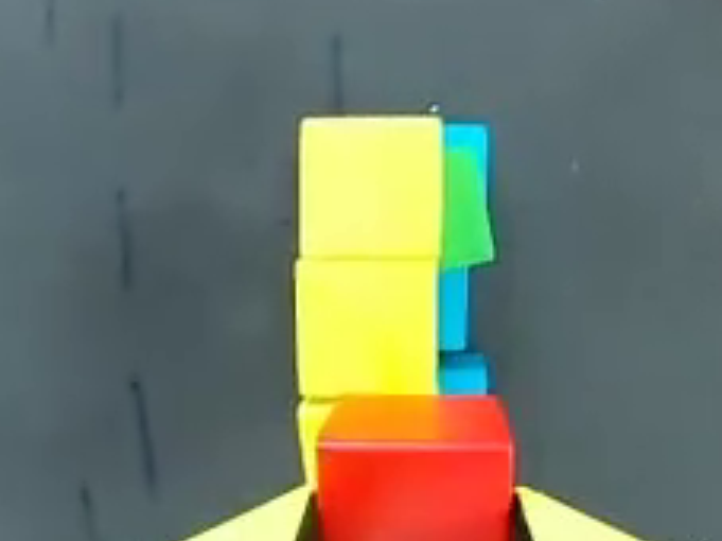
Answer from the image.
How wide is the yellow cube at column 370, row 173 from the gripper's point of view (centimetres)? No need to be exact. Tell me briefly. 3 cm wide.
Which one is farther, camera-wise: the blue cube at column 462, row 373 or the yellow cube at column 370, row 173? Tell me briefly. the blue cube
